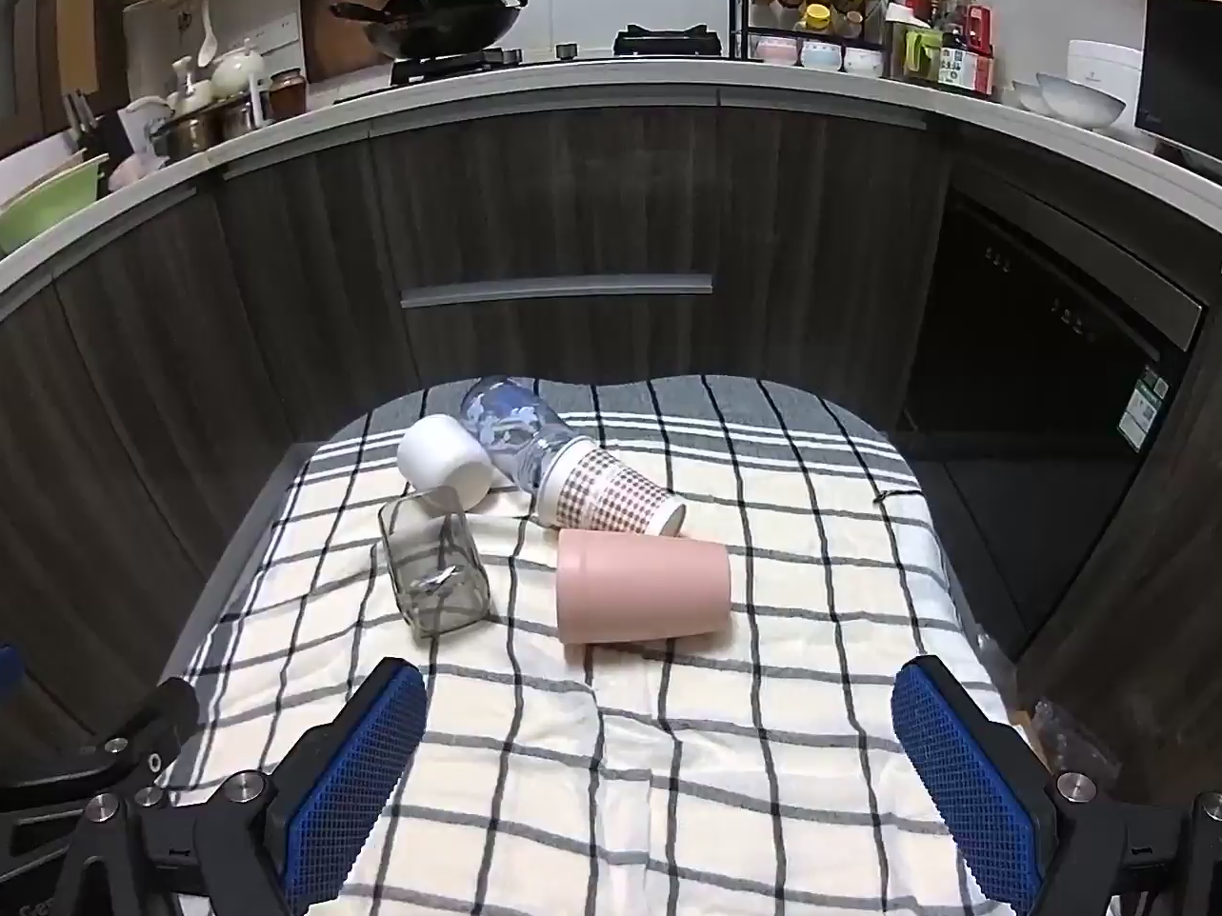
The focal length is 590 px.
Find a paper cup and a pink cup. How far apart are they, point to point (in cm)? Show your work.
Paper cup: at (589, 489), depth ≈ 41.1 cm
Pink cup: at (620, 588), depth ≈ 34.3 cm
Gap in the image plane ≈ 6.5 cm
Depth gap = 41.1 − 34.3 = 6.8 cm
Distance = √(gap in the image plane² + depth gap²) = √(6.5² + 6.8²) = 9.4 cm
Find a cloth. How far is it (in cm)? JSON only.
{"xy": [684, 859], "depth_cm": 27.0}
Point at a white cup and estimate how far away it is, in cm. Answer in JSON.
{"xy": [440, 455], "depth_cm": 43.8}
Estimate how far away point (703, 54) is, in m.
0.86
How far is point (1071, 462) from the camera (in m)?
0.58
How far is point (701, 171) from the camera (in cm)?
85.8
